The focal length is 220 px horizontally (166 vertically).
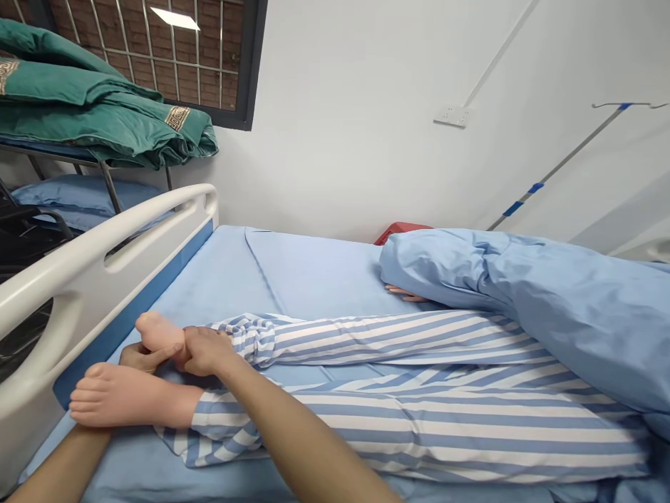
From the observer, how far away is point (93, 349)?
280mm

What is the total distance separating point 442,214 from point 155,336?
1.609 meters

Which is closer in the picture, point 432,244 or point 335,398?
point 335,398

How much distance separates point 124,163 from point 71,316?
85.7cm

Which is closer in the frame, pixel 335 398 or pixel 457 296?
pixel 335 398

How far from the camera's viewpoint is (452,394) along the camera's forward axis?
0.438 meters

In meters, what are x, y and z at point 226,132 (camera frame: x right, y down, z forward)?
(-0.583, -0.856, 1.088)

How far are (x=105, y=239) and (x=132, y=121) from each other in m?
0.733

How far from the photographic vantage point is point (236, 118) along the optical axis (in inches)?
41.46

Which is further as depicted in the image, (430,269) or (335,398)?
(430,269)

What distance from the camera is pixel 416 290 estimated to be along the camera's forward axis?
2.509 feet

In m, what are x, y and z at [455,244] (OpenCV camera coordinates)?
(0.323, -0.028, 0.708)

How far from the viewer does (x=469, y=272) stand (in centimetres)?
63.7

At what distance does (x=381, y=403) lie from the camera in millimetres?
366

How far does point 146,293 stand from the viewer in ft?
1.337

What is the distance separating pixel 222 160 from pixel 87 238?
3.672 ft

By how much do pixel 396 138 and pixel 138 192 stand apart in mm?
1454

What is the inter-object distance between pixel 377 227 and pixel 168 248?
113.8 cm

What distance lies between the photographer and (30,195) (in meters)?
0.761

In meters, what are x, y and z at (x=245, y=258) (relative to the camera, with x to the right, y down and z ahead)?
(-0.312, 0.031, 0.715)

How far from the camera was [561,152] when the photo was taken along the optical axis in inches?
54.97
